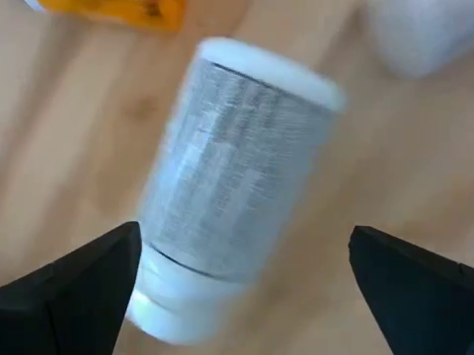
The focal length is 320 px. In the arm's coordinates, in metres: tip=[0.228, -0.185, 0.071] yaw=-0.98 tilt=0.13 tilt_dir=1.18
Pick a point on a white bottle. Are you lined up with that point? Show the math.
White bottle: at (427, 31)
Going straight down, the gripper lands at: (244, 182)
Error right in the picture ~ 0.086 m
Error up in the picture ~ 0.078 m
Picture right, in the arm's axes = (cos(yaw), sin(yaw)) = (cos(-0.98), sin(-0.98)) = (0.557, -0.830)
Picture up, in the arm's axes = (-sin(yaw), cos(yaw)) = (0.830, 0.557)
Move = error right * picture right + error up * picture up = 0.086 * (0.557, -0.830) + 0.078 * (0.830, 0.557) = (0.113, -0.028) m
New position = tip + move = (0.228, -0.185) + (0.113, -0.028) = (0.341, -0.213) m
Length of the move = sqrt(0.113**2 + (-0.028)**2) = 0.116 m
Lined up (within 0.02 m)? 0.116 >= 0.02, so no
